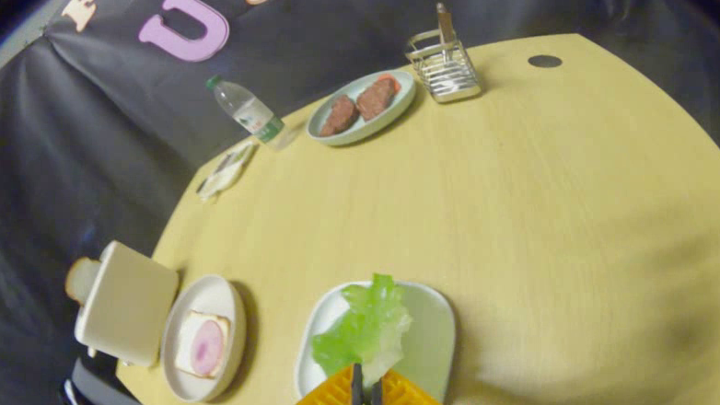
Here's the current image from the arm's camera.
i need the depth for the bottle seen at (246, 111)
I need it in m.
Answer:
That's 0.546m.
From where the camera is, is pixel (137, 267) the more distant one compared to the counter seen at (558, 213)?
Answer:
yes
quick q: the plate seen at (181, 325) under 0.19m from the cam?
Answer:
no
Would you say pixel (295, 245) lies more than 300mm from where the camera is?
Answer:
yes
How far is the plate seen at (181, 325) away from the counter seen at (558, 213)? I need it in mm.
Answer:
About 548mm.
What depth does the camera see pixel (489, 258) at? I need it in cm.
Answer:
It's about 24.1cm away.
